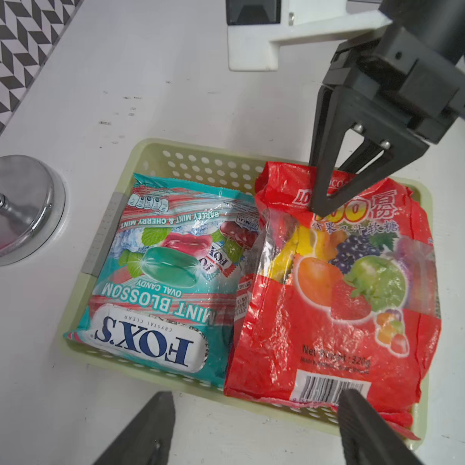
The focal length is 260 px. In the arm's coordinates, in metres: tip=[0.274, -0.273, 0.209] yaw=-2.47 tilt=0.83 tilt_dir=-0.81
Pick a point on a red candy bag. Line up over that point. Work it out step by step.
Red candy bag: pixel (338, 326)
Going straight down, the gripper lands at: (255, 376)
Offset right in the image ~ 0.056 m
Offset up in the image ~ 0.029 m
Image right, in the arm's axes = (cos(yaw), sin(yaw)) = (cos(-2.47), sin(-2.47)) = (-0.783, -0.622)
Image up, in the arm's axes = (-sin(yaw), cos(yaw)) = (0.622, -0.783)
Move = offset right * image right + offset up * image up = 0.056 * (-0.783, -0.622) + 0.029 * (0.622, -0.783) = (-0.026, -0.058) m
Target = tip + move = (0.274, -0.273) + (-0.026, -0.058) = (0.248, -0.331) m
Distance to move = sqrt((-0.026)**2 + (-0.058)**2) = 0.064 m
Lined up to begin with (within 0.02 m)? 0.064 >= 0.02, so no
